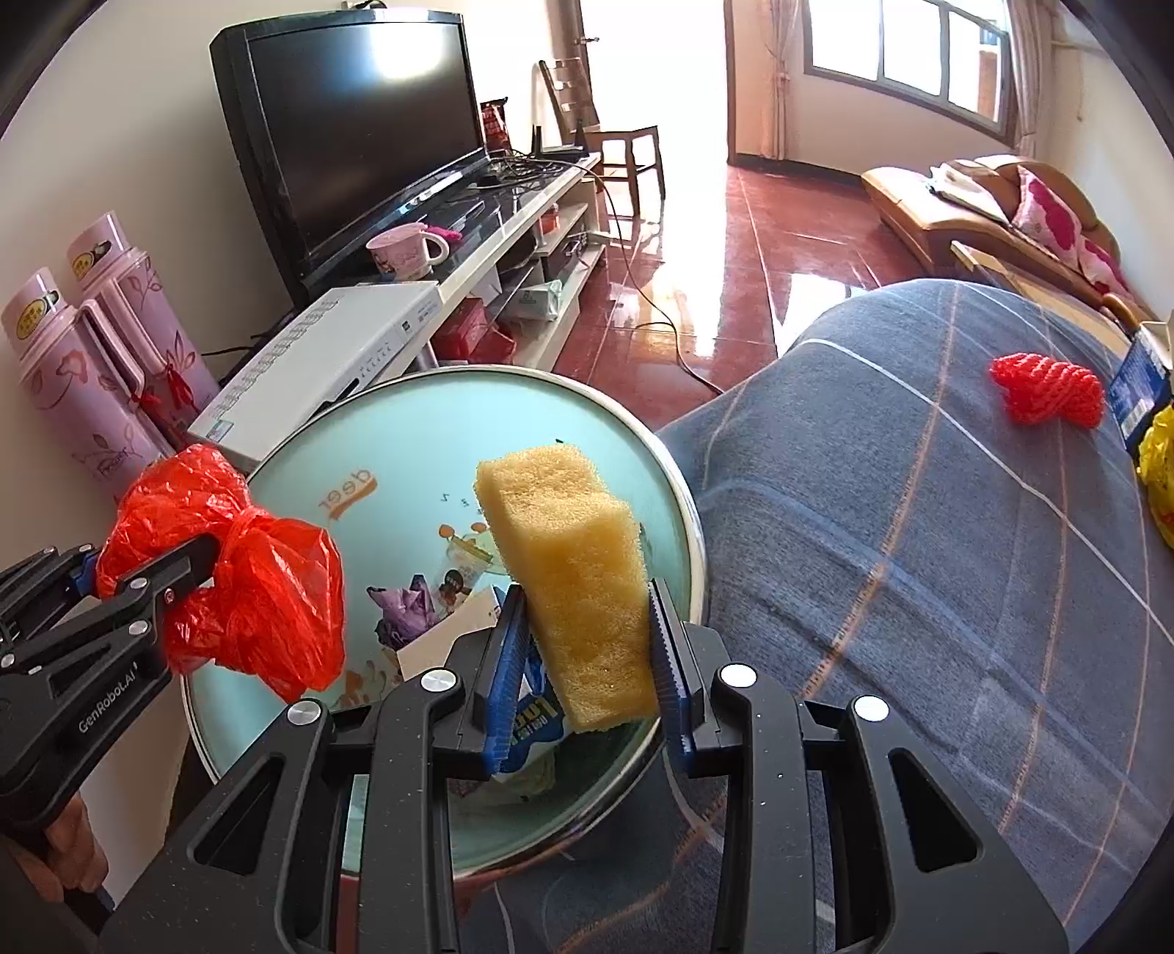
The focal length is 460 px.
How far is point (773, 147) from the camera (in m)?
2.358
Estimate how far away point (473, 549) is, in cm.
29.8
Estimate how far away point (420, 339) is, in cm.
55.4
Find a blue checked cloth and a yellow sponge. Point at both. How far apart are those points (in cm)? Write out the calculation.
Blue checked cloth: at (931, 555), depth ≈ 11.3 cm
Yellow sponge: at (569, 541), depth ≈ 10.1 cm
Gap in the image plane ≈ 11.7 cm
Depth gap = 11.3 - 10.1 = 1.2 cm
Total distance = √(gap in the image plane² + depth gap²) = √(11.7² + 1.2²) = 11.8 cm
